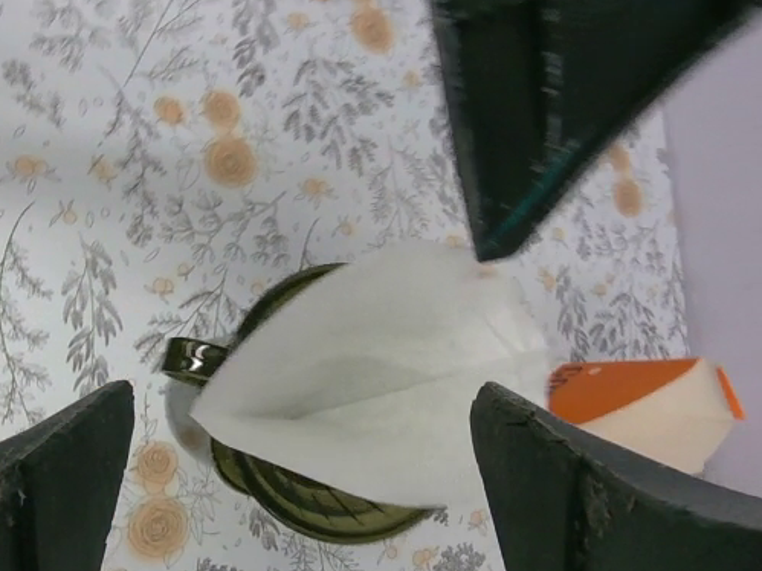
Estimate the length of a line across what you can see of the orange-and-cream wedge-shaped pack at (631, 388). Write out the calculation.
Physical span ≈ 12.6 cm
Opposite edges: (570, 363), (729, 430)
Span in pixels = √((729 − 570)² + (430 − 363)²) = 173 px
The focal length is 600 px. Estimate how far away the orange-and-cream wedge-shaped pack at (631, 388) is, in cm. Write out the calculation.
Distance from the camera = focal length × physical span / span in pixels = 600 × 12.6 / 173 = 43.7 cm
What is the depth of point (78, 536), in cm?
11.5
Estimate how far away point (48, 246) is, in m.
0.388
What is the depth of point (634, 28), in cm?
13.5
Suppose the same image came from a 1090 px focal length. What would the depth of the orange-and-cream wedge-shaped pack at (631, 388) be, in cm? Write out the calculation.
Distance from the camera = focal length × physical span / span in pixels = 1090 × 12.6 / 173 = 79.4 cm
